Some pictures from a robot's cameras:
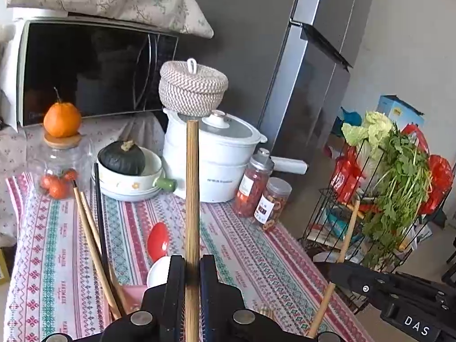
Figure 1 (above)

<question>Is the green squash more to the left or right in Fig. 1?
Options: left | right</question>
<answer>left</answer>
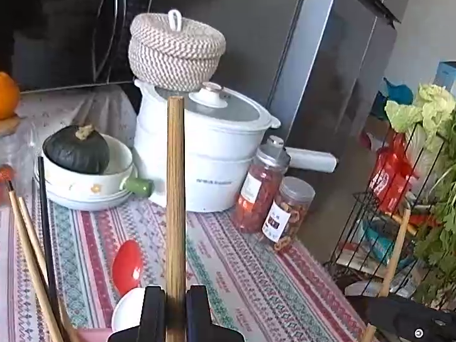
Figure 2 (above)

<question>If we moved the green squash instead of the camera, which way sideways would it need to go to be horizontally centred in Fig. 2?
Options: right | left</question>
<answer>right</answer>
